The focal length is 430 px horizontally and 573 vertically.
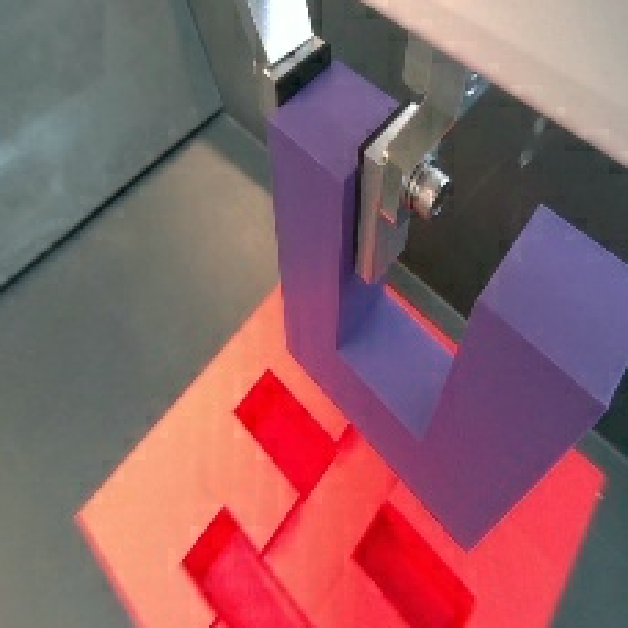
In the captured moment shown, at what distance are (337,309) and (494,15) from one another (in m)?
0.096

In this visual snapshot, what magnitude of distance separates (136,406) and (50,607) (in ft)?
0.374

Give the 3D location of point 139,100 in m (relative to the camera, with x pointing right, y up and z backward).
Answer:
(-0.187, 0.172, -0.455)

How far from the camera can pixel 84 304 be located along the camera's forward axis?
0.390 m

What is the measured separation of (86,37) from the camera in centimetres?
42.9

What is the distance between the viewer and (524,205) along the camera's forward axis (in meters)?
0.312

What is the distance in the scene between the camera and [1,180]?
1.296 ft

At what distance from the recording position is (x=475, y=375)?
114 millimetres

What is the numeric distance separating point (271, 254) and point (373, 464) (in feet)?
0.632

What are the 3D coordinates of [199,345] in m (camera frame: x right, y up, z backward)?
(-0.098, -0.020, -0.370)

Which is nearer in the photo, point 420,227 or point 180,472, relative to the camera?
point 180,472

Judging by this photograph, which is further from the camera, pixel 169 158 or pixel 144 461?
pixel 169 158

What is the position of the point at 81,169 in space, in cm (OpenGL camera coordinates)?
(-23.4, 10.9, -42.8)

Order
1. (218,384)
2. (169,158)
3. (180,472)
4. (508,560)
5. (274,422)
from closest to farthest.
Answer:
(508,560) < (180,472) < (218,384) < (274,422) < (169,158)

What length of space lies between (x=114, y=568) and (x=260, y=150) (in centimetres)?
34.0

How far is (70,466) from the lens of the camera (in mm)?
327

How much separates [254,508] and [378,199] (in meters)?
0.188

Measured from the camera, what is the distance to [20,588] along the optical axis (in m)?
0.292

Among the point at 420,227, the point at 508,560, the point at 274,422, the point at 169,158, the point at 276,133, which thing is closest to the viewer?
the point at 276,133

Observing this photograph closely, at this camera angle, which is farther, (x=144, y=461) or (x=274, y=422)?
(x=274, y=422)

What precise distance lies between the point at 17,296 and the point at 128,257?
0.102 metres

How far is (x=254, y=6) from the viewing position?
0.119 metres

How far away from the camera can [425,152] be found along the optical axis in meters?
0.109
